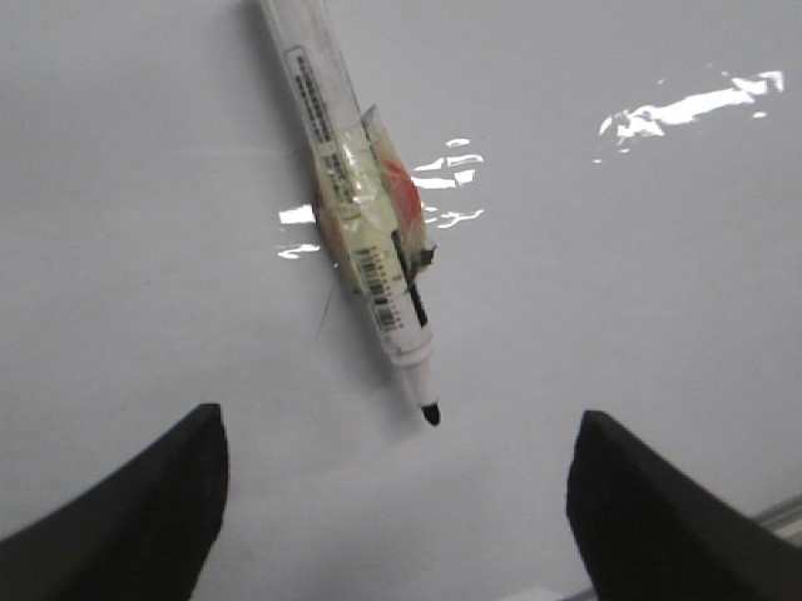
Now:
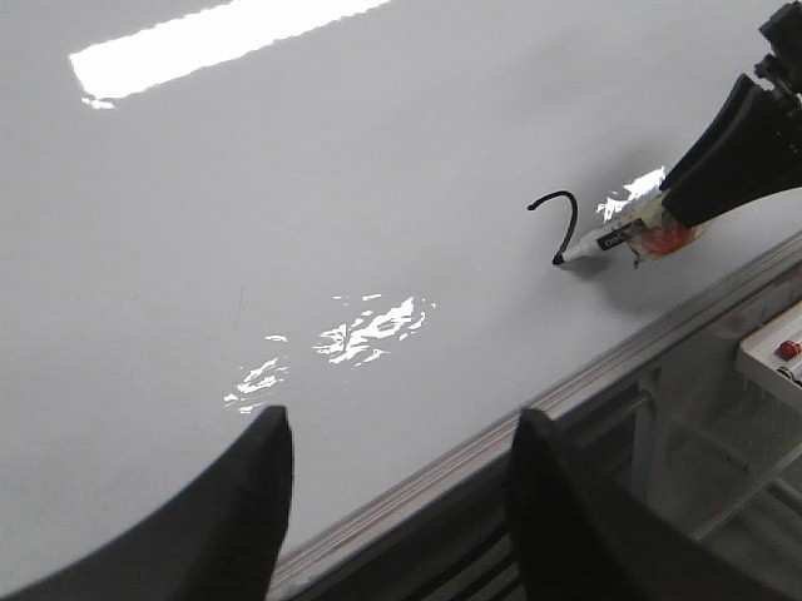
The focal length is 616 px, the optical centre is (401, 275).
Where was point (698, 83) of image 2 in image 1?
out of view
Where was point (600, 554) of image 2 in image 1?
on the gripper
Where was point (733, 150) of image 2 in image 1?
moved
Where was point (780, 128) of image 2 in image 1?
moved
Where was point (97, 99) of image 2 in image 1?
out of view
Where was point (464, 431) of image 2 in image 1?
hidden
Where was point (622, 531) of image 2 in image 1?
on the gripper
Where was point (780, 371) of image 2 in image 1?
out of view
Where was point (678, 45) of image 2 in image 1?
out of view
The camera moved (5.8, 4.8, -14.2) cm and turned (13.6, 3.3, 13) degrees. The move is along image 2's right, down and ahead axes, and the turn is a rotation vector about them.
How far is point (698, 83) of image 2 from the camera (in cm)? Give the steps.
Match in image 1: out of view, so can't triangulate
Depth ≈ 43.3 cm
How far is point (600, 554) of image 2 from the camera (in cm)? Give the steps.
Match in image 1: it moves with the camera, so can't triangulate
Depth ≈ 7.0 cm
